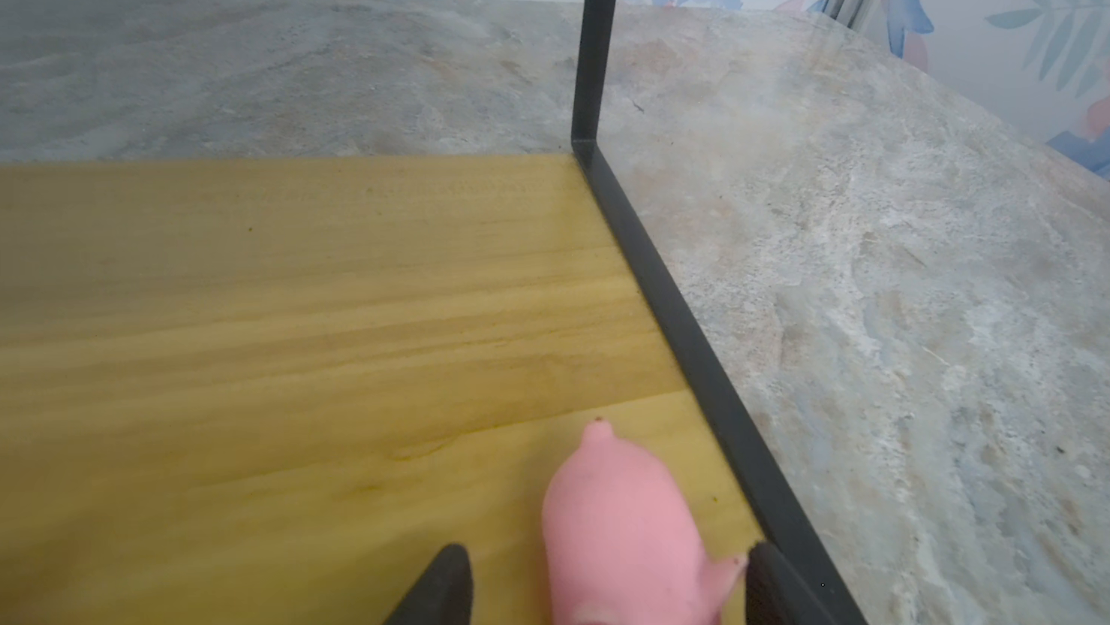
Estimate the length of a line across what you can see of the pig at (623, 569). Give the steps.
Actual size ≈ 3.5 cm
Edge pixels: (547, 569), (744, 569)
Apparent size = 744 - 547 = 197 px
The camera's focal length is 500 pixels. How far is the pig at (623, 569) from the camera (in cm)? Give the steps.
Depth = focal length × actual size / apparent size = 500 × 3.5 / 197 = 8.9 cm
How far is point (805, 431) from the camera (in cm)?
16.0
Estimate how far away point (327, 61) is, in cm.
26.5
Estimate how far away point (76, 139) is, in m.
0.190
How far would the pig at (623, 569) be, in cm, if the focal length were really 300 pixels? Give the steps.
Depth = focal length × actual size / apparent size = 300 × 3.5 / 197 = 5.3 cm
